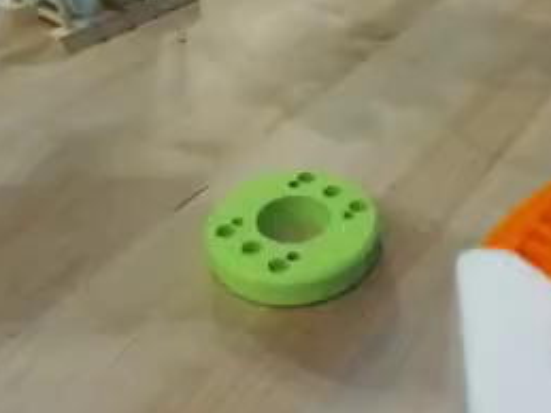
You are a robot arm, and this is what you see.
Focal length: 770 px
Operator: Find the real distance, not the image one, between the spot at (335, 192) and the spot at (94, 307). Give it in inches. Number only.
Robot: 5.2
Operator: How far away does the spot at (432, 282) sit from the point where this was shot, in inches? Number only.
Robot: 15.3
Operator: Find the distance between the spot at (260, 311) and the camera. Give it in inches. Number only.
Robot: 15.2
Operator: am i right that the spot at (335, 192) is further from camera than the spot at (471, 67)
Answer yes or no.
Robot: No.
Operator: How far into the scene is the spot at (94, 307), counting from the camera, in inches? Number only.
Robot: 15.8
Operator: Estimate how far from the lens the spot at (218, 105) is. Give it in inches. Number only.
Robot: 21.0
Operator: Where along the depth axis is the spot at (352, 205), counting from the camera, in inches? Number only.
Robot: 16.3
